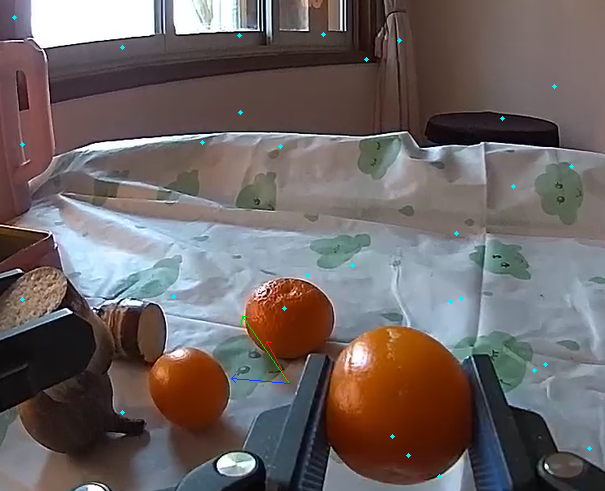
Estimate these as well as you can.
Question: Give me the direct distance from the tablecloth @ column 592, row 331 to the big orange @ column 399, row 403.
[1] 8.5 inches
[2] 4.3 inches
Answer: 1

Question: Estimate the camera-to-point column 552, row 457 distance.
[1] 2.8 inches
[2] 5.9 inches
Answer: 1

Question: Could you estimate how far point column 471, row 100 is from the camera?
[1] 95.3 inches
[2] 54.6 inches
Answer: 1

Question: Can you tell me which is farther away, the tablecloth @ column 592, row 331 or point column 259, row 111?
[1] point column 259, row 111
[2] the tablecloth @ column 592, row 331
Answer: 1

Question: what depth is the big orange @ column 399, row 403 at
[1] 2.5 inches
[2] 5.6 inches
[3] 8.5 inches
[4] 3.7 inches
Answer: 4

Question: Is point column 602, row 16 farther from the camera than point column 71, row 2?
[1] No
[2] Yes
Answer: 2

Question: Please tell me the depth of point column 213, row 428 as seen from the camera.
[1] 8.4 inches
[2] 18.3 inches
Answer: 1

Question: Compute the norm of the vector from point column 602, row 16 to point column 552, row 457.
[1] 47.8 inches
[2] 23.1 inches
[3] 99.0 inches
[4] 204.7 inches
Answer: 3

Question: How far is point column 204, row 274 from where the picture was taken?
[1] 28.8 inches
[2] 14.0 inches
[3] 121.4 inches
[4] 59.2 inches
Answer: 2

